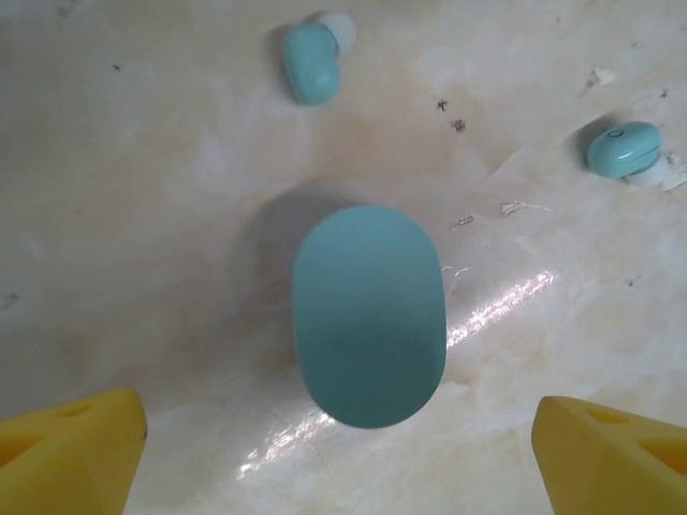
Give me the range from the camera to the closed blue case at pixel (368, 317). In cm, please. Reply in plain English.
The distance between the lens and the closed blue case at pixel (368, 317) is 10.9 cm.

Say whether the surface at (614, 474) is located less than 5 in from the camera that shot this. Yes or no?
Yes.

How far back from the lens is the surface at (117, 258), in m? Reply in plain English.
In camera coordinates, the surface at (117, 258) has a depth of 0.122 m.

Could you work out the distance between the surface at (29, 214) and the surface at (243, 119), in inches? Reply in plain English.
From the surface at (29, 214) to the surface at (243, 119) it is 2.6 in.

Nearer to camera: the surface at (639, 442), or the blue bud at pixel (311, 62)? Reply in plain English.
The nearer to the camera, of the surface at (639, 442) and the blue bud at pixel (311, 62), is the surface at (639, 442).

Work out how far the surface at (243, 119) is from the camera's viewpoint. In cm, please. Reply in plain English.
The estimated depth of the surface at (243, 119) from the camera is 12.4 cm.

